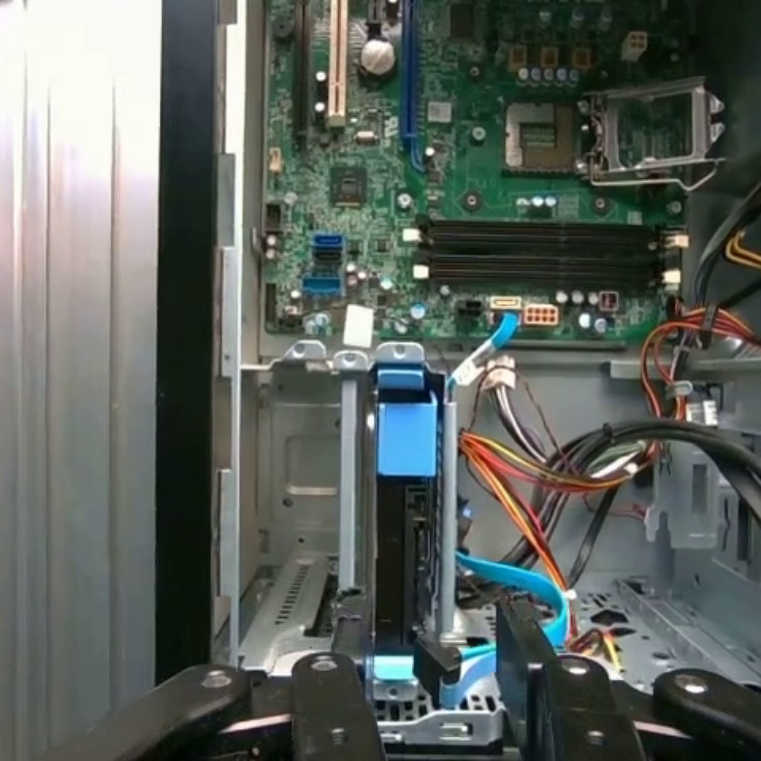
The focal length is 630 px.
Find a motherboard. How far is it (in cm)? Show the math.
Location: (478, 157)
Edge pixels: (267, 172), (685, 172)
Size in pixels = 685 - 267 = 418 px
True size ~ 23.6 cm
Depth = focal length * true size / size in pixels = 630 * 23.6 / 418 = 35.6 cm
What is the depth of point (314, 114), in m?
0.360
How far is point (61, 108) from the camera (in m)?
0.380
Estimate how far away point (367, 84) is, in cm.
36.0
